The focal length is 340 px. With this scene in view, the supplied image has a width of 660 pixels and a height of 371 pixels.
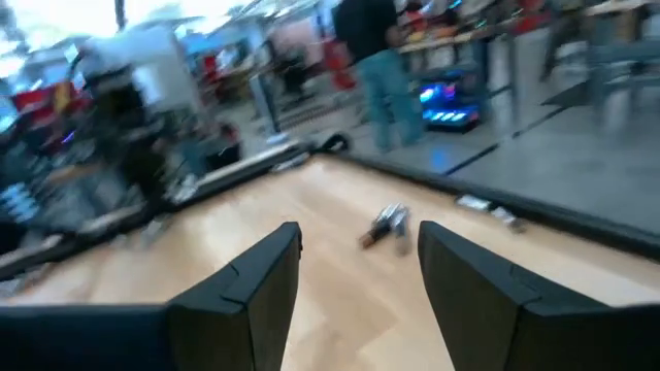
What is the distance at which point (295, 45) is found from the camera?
16.534 feet

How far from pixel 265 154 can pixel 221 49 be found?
174.56 inches

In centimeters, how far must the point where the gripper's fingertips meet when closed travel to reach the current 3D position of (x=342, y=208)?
41.0

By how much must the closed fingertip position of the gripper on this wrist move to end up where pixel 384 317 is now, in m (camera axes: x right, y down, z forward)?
(0.040, 0.104, 0.194)

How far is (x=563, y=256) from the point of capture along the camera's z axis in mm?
315

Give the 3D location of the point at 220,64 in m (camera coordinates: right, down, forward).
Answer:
(-1.551, -1.699, 4.766)

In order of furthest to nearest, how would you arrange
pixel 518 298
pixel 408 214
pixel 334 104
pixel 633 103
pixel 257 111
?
1. pixel 334 104
2. pixel 257 111
3. pixel 633 103
4. pixel 408 214
5. pixel 518 298

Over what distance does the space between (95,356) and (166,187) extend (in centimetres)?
72.8

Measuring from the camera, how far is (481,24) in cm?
314.3

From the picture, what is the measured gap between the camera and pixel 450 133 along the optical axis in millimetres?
3374

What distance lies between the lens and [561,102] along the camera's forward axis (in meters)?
3.335

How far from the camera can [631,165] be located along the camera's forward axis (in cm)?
201.7

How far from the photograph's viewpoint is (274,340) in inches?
3.11

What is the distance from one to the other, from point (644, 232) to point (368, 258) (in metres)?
0.257

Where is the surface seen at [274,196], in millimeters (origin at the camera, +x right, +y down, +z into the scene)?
(-103, 25, 639)

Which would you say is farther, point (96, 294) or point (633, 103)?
point (633, 103)

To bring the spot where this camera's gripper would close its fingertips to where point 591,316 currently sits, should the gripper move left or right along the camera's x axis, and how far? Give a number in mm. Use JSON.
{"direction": "right", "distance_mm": 26}

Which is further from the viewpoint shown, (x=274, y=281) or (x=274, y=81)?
(x=274, y=81)

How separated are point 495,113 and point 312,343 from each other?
12.425 ft

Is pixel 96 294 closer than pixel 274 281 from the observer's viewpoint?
No

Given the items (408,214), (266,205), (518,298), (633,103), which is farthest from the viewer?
(633,103)

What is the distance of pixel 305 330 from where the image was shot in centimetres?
31.4

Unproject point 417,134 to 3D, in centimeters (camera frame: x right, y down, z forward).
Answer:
(88.5, -49.1, 336.0)

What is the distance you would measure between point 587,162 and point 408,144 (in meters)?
1.508

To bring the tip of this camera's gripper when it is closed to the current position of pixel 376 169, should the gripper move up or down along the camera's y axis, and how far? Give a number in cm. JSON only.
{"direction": "up", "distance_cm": 4.4}

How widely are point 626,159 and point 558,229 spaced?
7.886 ft

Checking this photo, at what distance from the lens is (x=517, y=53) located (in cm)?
383.8
